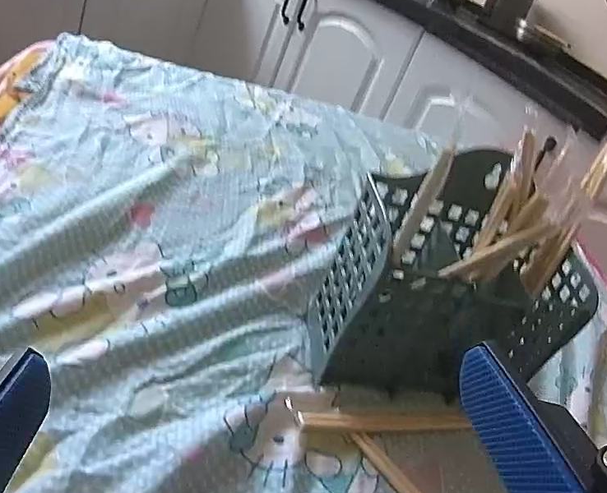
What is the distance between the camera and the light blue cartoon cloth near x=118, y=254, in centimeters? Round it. around 34 centimeters
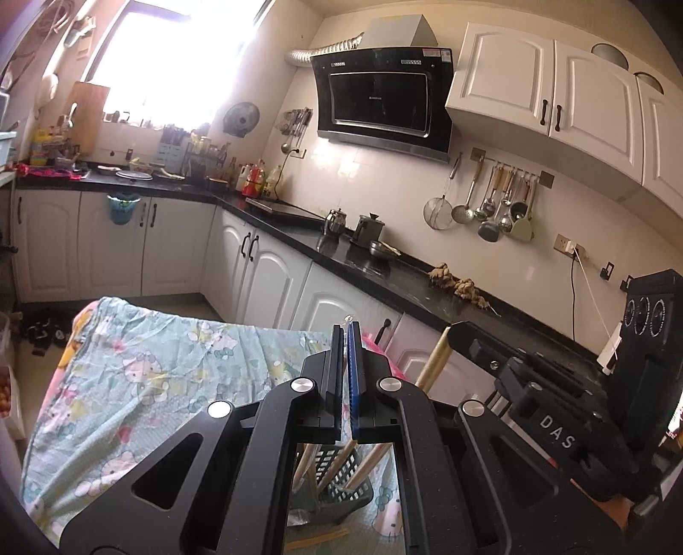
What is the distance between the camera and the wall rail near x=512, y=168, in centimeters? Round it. around 99 centimeters
